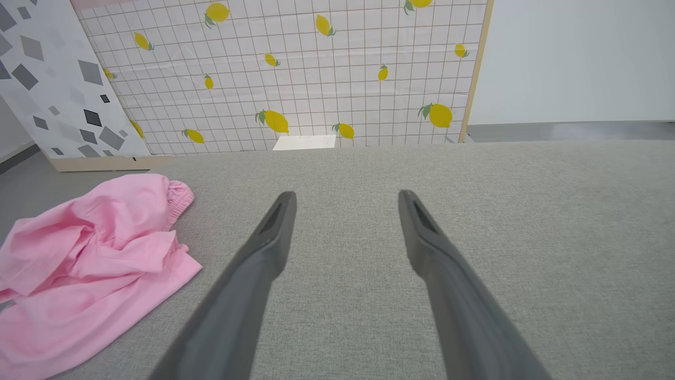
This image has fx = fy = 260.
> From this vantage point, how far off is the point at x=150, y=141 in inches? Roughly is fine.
roughly 41 inches
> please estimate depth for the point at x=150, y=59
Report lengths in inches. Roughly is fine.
roughly 33 inches
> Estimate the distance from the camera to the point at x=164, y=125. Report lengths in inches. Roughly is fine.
roughly 39 inches
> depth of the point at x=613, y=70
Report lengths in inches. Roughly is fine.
roughly 34 inches
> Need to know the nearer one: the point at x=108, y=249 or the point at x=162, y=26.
the point at x=108, y=249
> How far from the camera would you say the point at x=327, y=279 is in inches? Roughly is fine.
roughly 9 inches
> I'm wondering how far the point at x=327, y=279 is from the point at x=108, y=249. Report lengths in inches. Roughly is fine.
roughly 8 inches
